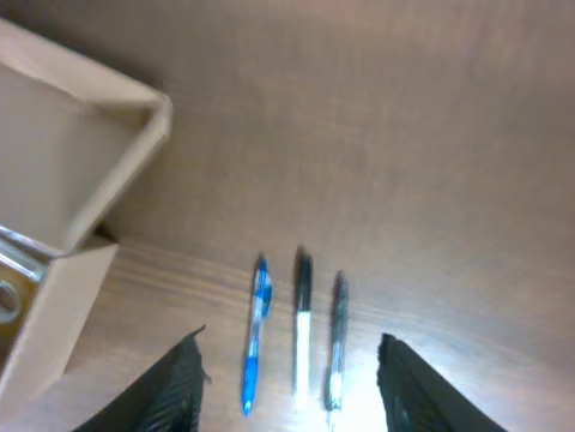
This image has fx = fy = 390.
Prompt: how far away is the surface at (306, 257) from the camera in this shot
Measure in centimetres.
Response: 36.1

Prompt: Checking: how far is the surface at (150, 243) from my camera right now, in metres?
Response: 0.356

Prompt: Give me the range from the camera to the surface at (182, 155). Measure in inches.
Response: 14.0

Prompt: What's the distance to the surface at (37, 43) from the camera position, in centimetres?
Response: 30.4

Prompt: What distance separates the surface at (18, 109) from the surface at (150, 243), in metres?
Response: 0.148

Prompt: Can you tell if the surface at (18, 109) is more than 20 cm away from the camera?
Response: yes

